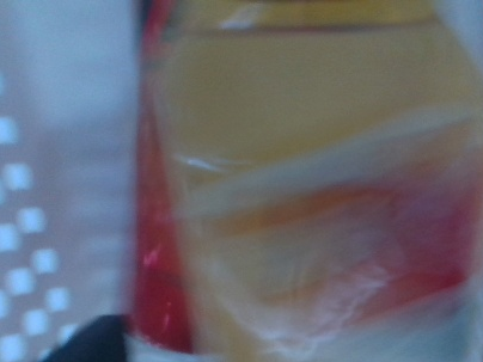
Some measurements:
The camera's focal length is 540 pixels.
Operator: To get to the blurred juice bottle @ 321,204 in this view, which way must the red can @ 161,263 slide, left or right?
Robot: right
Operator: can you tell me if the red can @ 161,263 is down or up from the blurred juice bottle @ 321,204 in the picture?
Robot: down
